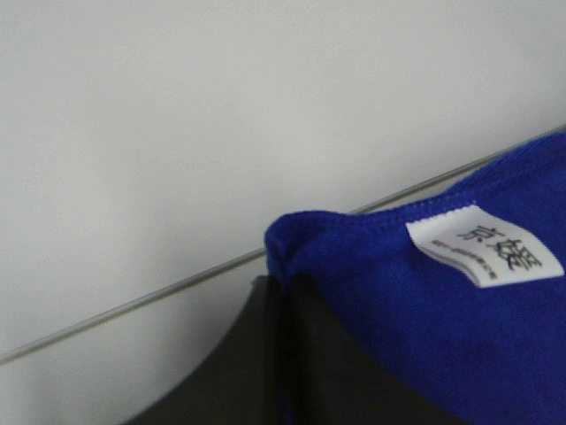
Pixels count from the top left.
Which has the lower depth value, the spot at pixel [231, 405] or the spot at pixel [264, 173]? spot at pixel [231, 405]
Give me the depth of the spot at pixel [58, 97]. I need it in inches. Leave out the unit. 9.4
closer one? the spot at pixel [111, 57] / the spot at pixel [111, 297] spot at pixel [111, 297]
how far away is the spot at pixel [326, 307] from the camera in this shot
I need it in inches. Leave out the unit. 3.9
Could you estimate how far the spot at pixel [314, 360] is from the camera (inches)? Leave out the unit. 3.0
